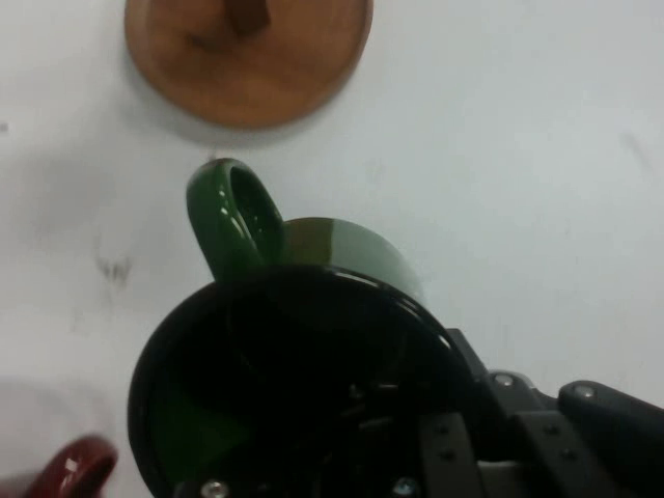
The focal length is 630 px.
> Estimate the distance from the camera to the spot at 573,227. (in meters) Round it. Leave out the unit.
0.34
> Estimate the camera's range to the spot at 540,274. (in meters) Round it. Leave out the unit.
0.34
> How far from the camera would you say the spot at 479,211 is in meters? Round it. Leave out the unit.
0.35
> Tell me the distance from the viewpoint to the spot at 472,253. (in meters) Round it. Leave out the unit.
0.35
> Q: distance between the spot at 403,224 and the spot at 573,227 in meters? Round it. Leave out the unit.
0.09
